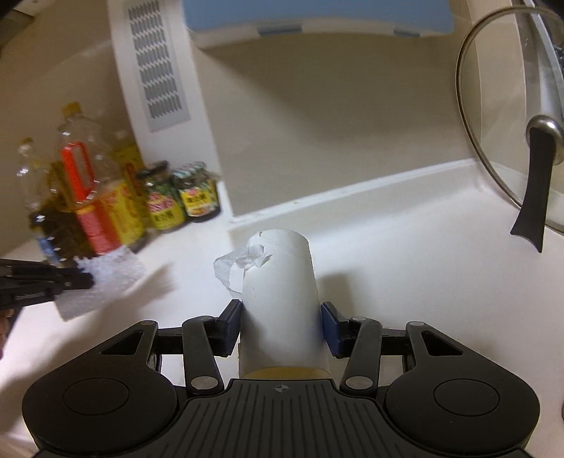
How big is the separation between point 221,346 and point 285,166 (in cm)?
24.9

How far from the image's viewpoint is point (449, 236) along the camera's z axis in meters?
0.30

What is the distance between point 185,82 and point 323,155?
1.032 feet

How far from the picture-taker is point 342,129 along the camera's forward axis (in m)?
0.30

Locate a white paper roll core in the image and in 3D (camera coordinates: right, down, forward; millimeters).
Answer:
[279,282], at (-1, 19, 132)

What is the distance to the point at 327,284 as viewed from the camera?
0.28 meters

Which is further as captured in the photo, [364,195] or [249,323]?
[364,195]

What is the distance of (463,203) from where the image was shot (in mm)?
367

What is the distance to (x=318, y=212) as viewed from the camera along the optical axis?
1.089 feet

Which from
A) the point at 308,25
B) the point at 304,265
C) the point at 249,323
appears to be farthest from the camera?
the point at 308,25

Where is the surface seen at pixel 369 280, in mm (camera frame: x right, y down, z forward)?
(96, 40, 271)

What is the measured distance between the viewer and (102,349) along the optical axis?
6.5 cm

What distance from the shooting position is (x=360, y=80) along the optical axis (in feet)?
0.90

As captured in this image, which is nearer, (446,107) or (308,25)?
(308,25)

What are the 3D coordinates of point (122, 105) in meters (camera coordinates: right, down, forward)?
(-0.364, -0.317, 0.468)

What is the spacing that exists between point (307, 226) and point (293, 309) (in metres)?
0.22

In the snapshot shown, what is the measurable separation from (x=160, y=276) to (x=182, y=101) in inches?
12.75

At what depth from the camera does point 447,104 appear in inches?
12.44
